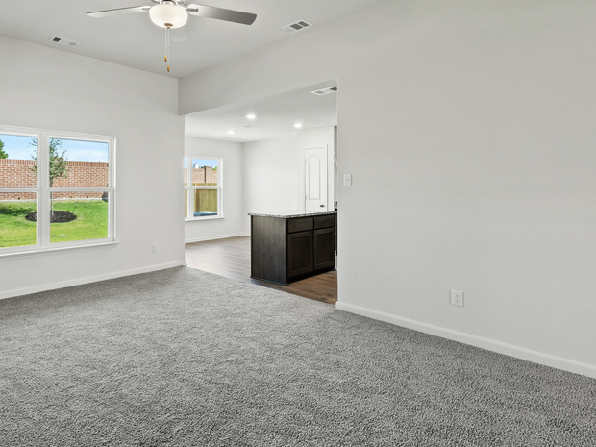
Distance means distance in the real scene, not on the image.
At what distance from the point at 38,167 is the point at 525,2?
4787mm

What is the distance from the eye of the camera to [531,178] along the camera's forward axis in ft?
9.59

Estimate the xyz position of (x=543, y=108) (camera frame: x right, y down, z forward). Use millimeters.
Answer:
(1597, -777, 2828)

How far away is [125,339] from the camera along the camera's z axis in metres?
3.02

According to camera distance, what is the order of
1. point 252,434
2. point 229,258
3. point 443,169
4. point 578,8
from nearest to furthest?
1. point 252,434
2. point 578,8
3. point 443,169
4. point 229,258

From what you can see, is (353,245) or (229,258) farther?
(229,258)

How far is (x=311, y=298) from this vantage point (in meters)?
4.43

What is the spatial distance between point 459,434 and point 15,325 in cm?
335

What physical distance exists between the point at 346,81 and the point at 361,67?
0.18 meters

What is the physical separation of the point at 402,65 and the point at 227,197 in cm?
687

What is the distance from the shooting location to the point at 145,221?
5275 millimetres

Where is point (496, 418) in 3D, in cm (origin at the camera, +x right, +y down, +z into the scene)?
(97, 97, 226)

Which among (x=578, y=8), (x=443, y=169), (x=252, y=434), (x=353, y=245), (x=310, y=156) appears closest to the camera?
(x=252, y=434)

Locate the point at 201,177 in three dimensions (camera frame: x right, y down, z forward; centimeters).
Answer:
(-231, -111, 919)

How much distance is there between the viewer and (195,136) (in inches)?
342

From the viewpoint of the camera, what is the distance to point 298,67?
407cm

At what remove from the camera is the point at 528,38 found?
2841mm

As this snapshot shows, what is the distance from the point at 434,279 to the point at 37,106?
4.41 m

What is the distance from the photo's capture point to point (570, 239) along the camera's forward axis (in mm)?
2840

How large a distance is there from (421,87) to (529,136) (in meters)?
0.87

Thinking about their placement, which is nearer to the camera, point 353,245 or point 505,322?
point 505,322

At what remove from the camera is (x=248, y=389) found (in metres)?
2.40

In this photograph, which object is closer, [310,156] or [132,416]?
[132,416]
